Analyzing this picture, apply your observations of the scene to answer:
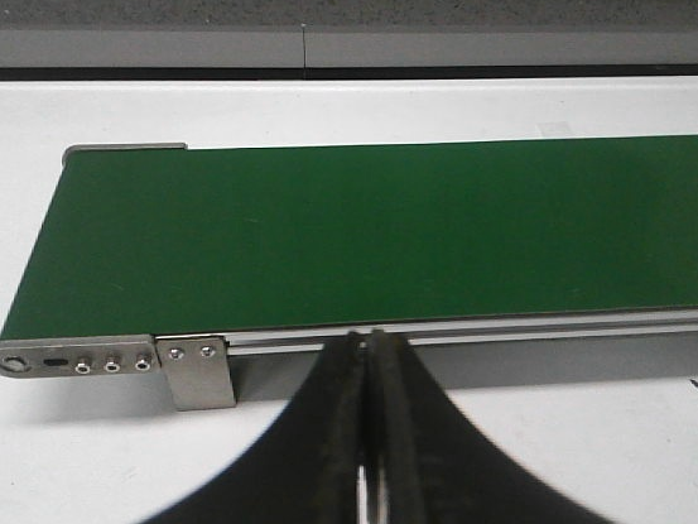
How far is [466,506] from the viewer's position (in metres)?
0.064

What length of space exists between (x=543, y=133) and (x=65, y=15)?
16.85 inches

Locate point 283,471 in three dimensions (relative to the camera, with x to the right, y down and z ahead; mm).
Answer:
(-7, 24, 73)

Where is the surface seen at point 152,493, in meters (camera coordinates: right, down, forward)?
(-0.102, 0.120, 0.333)

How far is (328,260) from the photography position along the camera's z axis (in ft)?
1.150

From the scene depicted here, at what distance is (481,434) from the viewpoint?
0.081 m

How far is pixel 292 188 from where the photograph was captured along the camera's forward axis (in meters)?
0.391

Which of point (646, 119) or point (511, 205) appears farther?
point (646, 119)

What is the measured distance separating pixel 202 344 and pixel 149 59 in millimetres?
363

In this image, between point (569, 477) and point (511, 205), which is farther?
point (511, 205)

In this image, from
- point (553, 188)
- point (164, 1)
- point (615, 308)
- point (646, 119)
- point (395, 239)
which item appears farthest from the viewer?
point (646, 119)

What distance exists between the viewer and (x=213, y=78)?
0.594 m

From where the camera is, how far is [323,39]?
568 mm

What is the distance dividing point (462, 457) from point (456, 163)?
351 millimetres

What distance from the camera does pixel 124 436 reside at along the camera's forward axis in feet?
1.159

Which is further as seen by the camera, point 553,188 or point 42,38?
point 42,38

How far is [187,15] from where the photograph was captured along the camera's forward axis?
0.538 metres

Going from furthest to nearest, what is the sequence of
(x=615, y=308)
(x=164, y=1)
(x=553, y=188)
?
1. (x=164, y=1)
2. (x=553, y=188)
3. (x=615, y=308)

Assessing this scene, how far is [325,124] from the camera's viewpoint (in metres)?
0.550

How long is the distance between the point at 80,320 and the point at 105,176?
11.3cm

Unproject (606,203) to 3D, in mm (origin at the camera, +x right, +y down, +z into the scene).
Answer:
(162, -37, 386)

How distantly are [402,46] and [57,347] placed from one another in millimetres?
412

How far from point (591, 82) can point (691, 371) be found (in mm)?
327
